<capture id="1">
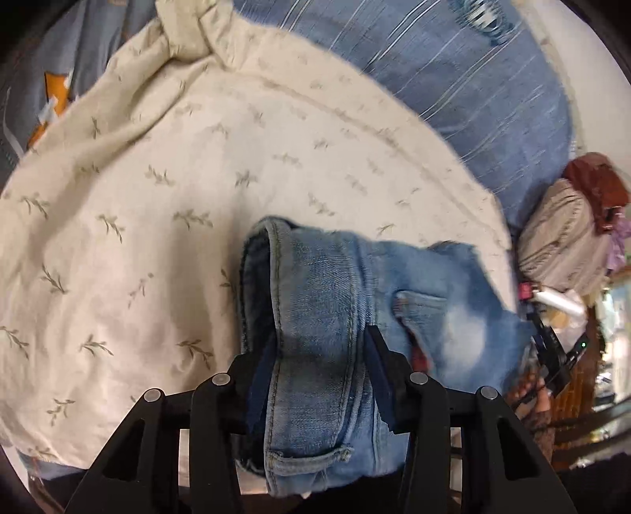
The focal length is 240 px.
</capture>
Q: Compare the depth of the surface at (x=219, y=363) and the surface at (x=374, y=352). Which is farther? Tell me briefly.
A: the surface at (x=219, y=363)
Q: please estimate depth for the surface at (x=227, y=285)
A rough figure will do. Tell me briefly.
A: 16cm from the camera.
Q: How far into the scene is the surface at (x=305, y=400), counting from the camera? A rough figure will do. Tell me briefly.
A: Somewhere near 10cm.
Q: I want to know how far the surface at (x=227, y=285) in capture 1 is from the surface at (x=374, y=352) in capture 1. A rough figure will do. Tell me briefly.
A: About 11cm, straight-line.
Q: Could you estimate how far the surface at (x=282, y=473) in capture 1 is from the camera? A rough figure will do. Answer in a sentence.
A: It's roughly 9cm from the lens.
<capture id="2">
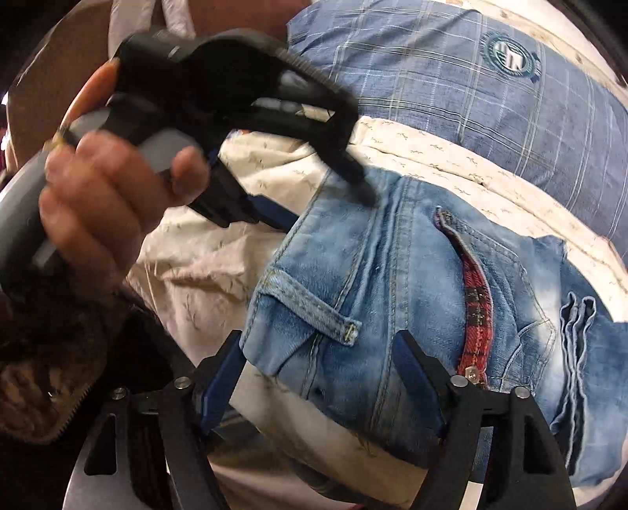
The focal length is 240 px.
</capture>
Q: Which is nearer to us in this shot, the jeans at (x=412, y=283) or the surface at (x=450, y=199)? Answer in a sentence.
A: That would be the jeans at (x=412, y=283).
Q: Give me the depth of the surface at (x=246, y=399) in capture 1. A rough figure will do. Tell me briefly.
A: Depth: 7cm.
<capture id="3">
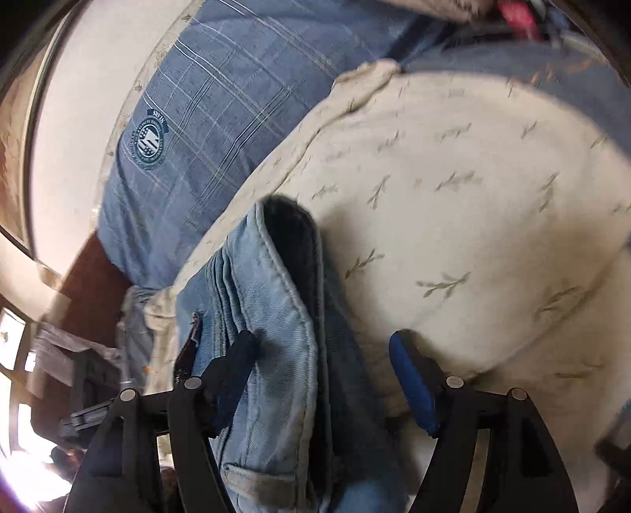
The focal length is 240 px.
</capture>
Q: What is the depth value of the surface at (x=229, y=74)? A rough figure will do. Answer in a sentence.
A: The surface at (x=229, y=74) sits about 39cm away.
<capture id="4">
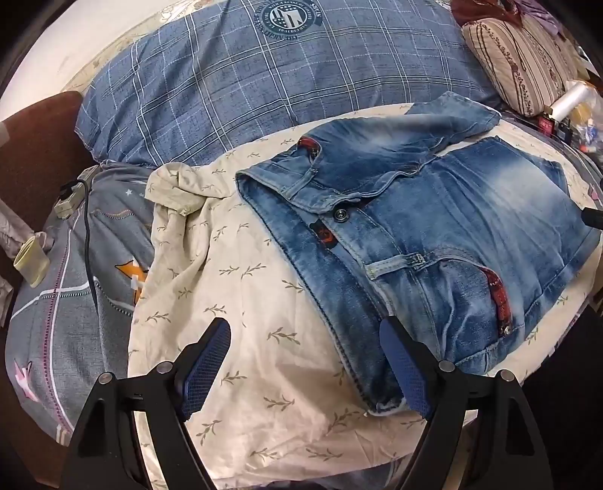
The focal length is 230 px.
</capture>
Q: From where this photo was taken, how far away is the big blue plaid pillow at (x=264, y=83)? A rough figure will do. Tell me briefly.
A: About 38cm from the camera.
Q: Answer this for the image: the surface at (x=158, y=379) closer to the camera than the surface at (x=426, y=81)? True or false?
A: True
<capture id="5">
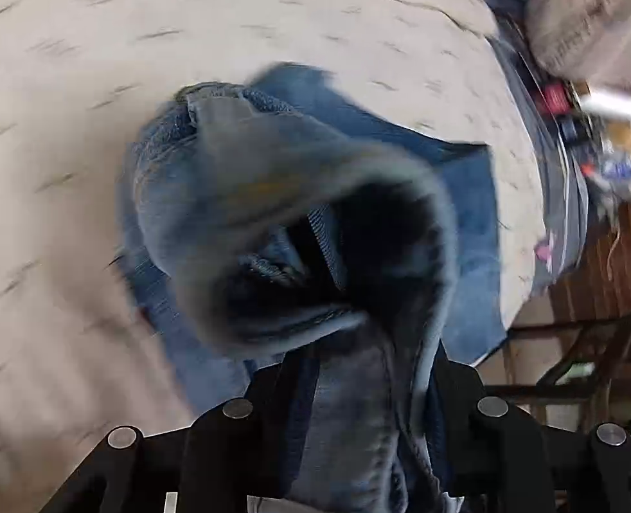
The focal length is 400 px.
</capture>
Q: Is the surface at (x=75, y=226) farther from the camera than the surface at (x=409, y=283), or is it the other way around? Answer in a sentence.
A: It's the surface at (x=75, y=226).
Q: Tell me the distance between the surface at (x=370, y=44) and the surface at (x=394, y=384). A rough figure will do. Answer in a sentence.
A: I get 30cm.
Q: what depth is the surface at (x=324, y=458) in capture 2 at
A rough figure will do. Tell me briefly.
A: Close to 12cm.
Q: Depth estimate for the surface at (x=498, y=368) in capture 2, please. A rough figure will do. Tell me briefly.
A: Close to 10cm.
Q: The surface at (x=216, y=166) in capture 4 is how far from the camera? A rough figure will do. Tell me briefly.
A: Depth: 41cm.
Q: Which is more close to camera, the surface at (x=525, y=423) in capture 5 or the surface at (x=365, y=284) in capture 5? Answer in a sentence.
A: That's the surface at (x=525, y=423) in capture 5.
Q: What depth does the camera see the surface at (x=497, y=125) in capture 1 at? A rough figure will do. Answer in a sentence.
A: Its depth is about 32cm.
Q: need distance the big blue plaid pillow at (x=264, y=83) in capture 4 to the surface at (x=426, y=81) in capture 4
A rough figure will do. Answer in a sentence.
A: I'd say 39cm.
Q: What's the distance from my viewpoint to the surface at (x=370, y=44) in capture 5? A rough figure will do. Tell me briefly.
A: Approximately 31cm.
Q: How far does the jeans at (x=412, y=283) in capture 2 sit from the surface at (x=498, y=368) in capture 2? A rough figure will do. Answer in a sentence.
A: I'd say 8cm.
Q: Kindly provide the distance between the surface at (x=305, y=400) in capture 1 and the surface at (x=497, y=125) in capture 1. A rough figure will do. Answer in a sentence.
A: That's roughly 53cm.
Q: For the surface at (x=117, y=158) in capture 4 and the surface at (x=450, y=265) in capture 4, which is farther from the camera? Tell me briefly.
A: The surface at (x=117, y=158) in capture 4, I'd say.
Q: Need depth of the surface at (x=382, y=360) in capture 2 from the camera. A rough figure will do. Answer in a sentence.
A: I'd estimate 11cm.
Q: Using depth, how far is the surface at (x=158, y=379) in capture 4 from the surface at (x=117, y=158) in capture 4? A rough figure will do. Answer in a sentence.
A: That's roughly 56cm.
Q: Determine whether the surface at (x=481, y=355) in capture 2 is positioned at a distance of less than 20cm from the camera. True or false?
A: True
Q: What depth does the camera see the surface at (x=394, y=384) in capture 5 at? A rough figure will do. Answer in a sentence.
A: It's 10cm away.
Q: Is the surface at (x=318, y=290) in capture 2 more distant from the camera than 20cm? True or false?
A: False
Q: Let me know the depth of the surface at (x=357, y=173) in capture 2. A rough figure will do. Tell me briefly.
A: Estimated at 14cm.
